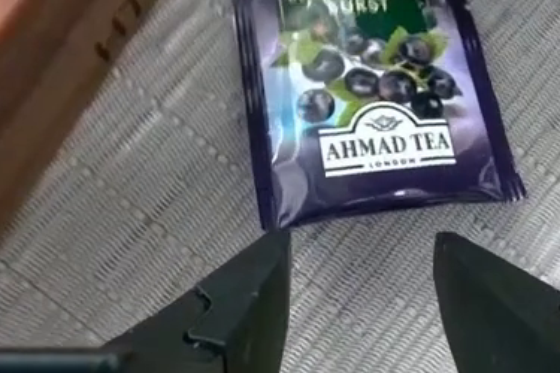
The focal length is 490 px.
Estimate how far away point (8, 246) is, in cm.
12.0
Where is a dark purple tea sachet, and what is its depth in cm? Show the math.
Pixel: (371, 20)
Edge pixels: (245, 94), (484, 65)
Size in the image = sqrt((484 - 245)^2 + (94 - 65)^2) = 241 px
True size ≈ 6.8 cm
Distance from the camera = focal length * true size / size in the image = 490 * 6.8 / 241 = 13.8 cm
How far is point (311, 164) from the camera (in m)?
0.13
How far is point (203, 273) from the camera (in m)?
0.12
